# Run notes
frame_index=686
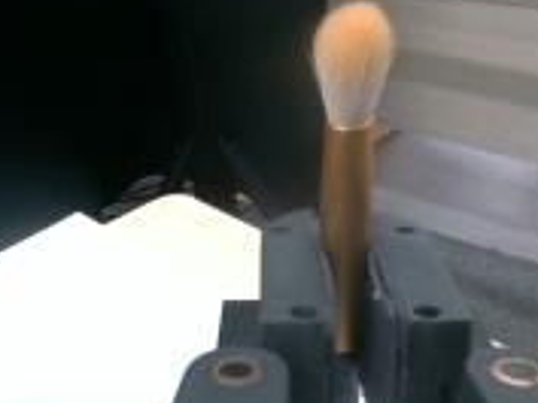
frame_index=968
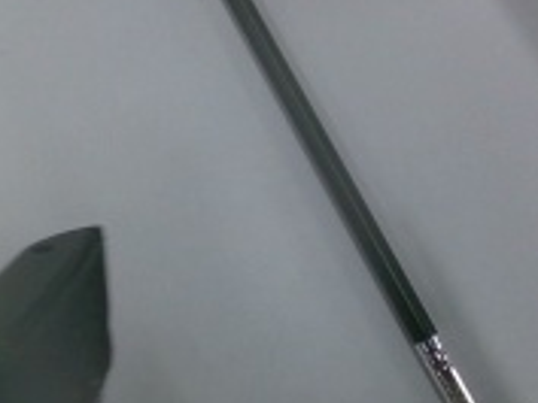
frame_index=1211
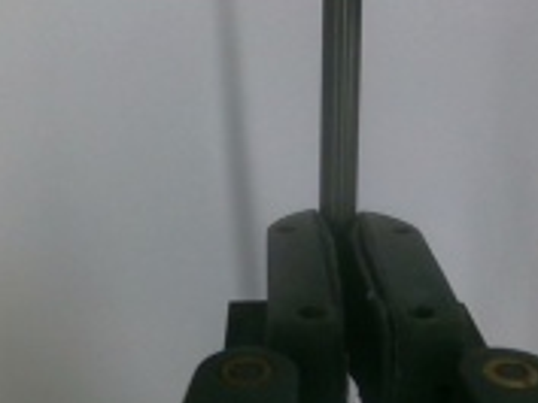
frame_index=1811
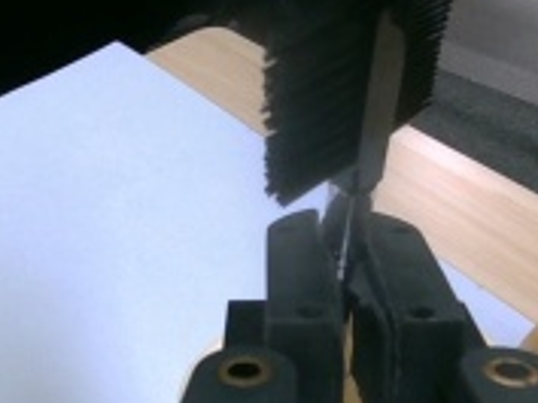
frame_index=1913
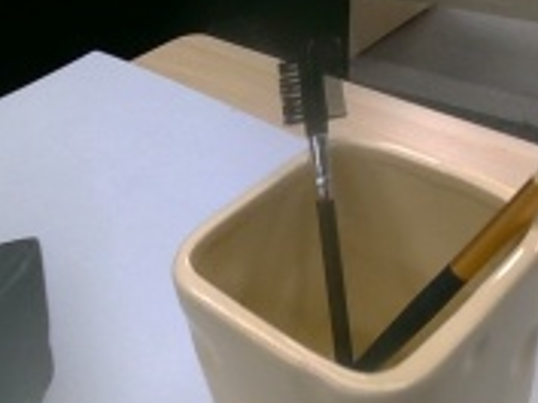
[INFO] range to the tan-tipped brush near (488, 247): 0.17 m
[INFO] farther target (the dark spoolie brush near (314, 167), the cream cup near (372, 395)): the dark spoolie brush
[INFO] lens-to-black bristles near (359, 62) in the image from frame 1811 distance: 0.09 m
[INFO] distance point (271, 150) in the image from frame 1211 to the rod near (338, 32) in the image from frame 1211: 0.10 m
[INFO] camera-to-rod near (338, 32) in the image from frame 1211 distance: 0.10 m
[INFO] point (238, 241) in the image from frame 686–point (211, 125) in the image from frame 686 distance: 0.88 m
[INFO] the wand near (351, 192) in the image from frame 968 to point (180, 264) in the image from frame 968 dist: 0.04 m
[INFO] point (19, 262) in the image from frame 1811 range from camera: 0.40 m
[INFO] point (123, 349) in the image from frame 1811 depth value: 0.34 m
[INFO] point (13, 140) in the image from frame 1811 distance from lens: 0.49 m
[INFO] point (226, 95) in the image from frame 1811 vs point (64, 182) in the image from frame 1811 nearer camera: point (64, 182) in the image from frame 1811
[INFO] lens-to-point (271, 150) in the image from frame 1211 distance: 0.19 m
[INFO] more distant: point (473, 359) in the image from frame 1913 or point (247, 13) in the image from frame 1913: point (247, 13) in the image from frame 1913
